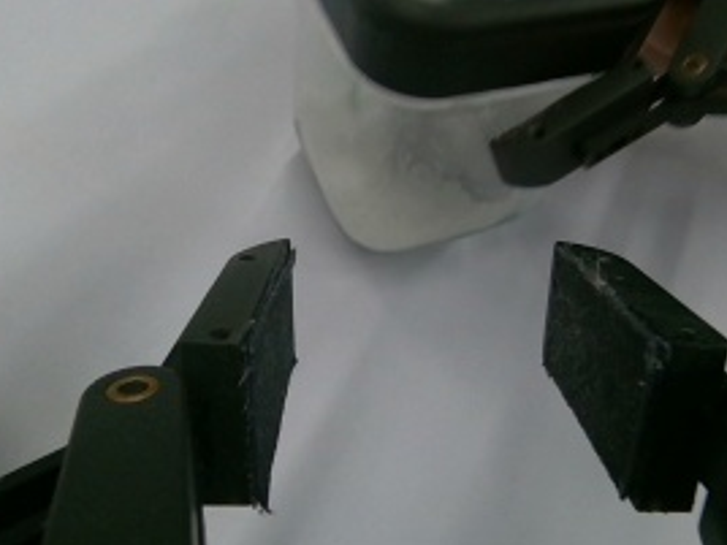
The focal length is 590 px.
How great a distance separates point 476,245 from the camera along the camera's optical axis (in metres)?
0.22

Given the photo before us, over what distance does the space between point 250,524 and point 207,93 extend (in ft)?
0.51

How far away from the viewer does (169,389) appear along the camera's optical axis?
0.230 feet

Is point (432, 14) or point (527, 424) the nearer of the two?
point (432, 14)

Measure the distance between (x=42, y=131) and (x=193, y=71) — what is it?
0.06 meters

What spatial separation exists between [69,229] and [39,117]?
0.05m

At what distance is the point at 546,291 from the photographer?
0.702 feet

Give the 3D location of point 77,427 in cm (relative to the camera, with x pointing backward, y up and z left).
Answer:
(-6.4, -1.7, 3.1)

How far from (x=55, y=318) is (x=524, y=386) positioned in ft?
0.48

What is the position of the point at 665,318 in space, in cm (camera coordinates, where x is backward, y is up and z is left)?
(-7.7, -0.6, -4.0)

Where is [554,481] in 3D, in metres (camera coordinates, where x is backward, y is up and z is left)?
(-0.179, -0.064, -0.059)

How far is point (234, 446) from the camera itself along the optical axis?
0.250ft

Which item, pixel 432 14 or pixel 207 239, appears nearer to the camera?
pixel 432 14

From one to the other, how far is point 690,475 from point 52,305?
16.3 centimetres

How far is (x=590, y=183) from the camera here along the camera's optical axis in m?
0.25

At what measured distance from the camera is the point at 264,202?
0.671ft

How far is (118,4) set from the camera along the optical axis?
0.24m

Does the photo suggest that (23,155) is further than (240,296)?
Yes

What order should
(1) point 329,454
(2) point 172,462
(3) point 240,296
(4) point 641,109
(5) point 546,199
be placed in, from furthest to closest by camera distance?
(5) point 546,199
(1) point 329,454
(4) point 641,109
(3) point 240,296
(2) point 172,462

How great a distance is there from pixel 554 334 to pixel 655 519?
117 mm

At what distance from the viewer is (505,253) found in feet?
0.71

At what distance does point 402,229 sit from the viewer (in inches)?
7.83

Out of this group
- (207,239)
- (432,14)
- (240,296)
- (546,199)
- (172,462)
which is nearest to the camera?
(172,462)
